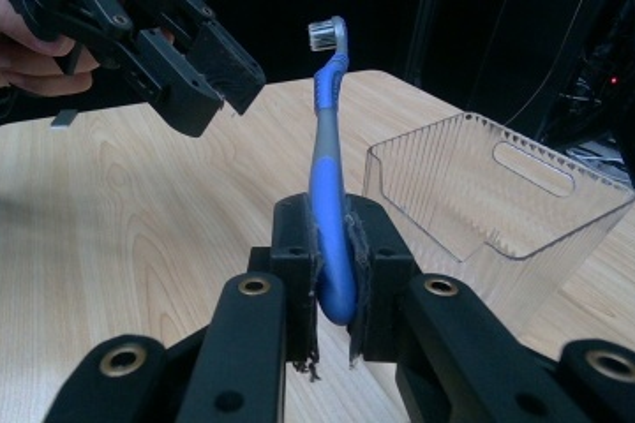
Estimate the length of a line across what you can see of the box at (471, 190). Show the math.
Physical size ≈ 12.2 cm
Edge pixels: (395, 138), (579, 265)
Apparent size = √((579 − 395)² + (265 − 138)²) = 224 px
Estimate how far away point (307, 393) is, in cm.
22.1
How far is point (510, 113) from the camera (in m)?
1.372
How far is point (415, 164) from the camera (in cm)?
26.3
